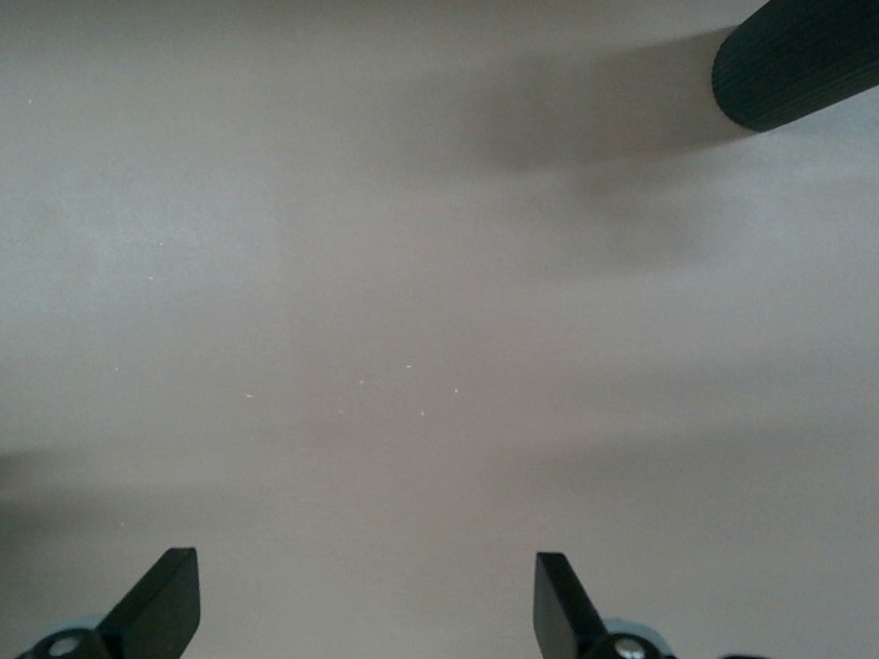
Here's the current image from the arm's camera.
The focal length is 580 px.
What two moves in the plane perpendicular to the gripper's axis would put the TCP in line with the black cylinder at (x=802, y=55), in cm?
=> It's 26.6 cm to the right and 23.0 cm up.
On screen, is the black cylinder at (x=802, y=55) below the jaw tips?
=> No.
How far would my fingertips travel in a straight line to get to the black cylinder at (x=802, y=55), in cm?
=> That's about 41.9 cm.
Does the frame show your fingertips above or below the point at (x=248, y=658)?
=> In the frame, the fingertips are above the point at (x=248, y=658).
